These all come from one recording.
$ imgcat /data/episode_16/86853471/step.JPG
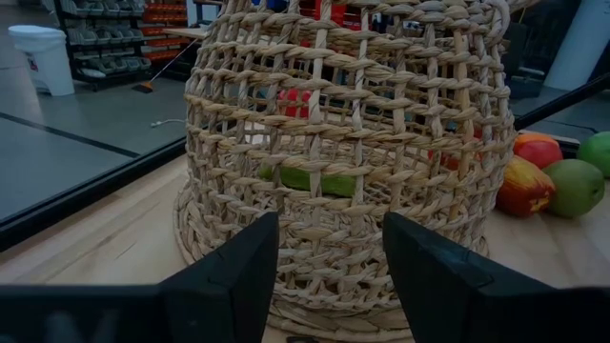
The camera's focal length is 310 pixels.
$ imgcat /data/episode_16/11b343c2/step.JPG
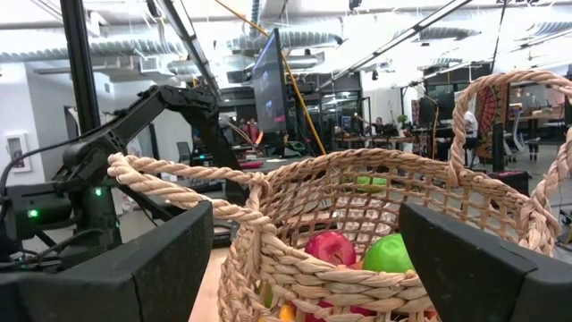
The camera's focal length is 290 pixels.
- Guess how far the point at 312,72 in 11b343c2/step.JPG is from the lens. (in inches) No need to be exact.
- 222 inches
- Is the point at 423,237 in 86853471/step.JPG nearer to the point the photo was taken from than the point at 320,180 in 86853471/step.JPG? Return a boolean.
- true
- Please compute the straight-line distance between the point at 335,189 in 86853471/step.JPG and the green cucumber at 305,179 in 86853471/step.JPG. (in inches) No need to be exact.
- 1 inch
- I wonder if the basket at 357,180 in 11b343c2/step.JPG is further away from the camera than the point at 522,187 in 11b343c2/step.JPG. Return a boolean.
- false
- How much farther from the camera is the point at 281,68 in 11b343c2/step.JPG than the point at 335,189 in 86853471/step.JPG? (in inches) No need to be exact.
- 34 inches
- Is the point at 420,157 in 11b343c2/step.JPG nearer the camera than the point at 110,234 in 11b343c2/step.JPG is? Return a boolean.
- true
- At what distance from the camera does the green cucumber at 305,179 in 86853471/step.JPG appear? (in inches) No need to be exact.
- 8 inches
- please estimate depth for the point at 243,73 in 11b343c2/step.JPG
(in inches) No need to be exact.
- 214 inches
